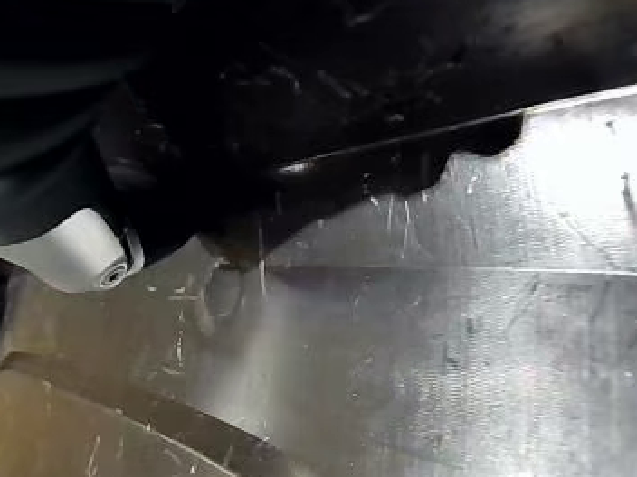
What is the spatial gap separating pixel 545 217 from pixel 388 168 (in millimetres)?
26

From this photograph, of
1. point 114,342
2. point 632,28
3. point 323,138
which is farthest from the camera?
point 114,342

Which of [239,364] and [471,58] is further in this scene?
[239,364]

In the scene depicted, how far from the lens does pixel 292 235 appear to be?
0.339 ft

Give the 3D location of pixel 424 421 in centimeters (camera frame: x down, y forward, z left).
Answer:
(2.7, 8.4, -1.6)

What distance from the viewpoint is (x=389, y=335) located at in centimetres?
9.0

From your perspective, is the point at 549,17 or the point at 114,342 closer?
the point at 549,17

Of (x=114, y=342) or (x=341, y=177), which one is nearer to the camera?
(x=341, y=177)

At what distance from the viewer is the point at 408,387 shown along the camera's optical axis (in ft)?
0.285

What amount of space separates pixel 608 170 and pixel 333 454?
5.8 centimetres

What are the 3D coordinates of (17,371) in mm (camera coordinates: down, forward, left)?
(35, 146, 79)

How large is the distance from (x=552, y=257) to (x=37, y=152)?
0.068m

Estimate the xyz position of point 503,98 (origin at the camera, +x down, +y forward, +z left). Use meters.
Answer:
(-0.020, 0.082, -0.026)

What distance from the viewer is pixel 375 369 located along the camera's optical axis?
0.091 m

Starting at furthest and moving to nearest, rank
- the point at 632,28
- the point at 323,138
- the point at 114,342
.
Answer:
1. the point at 114,342
2. the point at 323,138
3. the point at 632,28

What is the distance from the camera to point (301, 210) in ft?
0.336

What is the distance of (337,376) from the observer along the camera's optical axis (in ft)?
0.309

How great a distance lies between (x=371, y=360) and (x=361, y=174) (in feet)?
0.101

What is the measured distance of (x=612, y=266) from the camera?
0.073 meters

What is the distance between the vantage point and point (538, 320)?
7.8cm

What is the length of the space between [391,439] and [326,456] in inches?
0.48

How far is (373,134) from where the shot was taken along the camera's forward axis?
0.092 metres

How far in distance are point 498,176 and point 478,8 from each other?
23 millimetres
